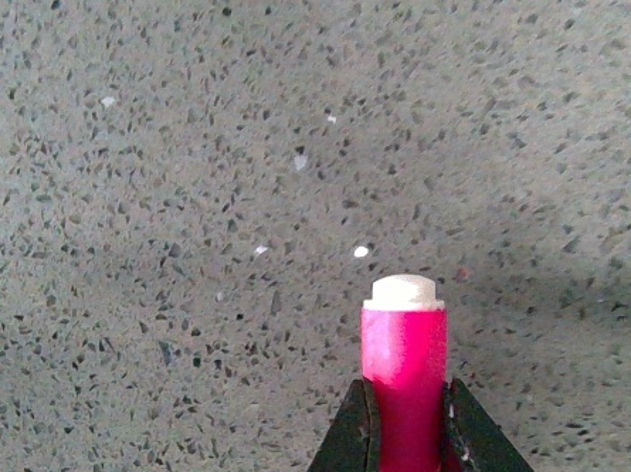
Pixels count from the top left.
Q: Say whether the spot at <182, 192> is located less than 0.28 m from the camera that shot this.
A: Yes.
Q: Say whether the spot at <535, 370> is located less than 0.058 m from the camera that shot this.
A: No.
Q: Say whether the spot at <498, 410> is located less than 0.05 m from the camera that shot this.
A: No.
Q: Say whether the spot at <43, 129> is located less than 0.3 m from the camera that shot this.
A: Yes.
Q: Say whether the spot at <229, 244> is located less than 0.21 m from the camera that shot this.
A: Yes.
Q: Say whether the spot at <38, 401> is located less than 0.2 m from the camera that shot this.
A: Yes.
